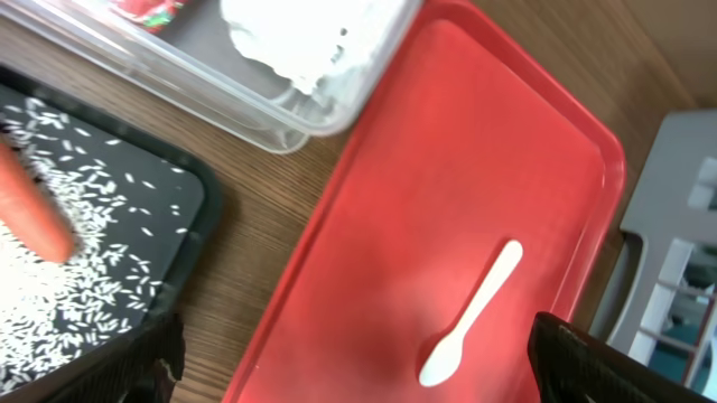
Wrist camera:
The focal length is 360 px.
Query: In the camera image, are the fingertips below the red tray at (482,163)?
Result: Yes.
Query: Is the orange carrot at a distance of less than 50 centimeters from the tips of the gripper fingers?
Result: Yes.
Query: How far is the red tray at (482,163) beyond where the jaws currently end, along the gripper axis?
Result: 24.3 centimeters.
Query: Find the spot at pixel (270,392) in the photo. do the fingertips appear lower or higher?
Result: Higher.
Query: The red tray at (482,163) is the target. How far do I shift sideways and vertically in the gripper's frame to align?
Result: Right 11.3 centimeters, down 4.2 centimeters.
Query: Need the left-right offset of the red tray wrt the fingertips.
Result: Right 11.3 centimeters.
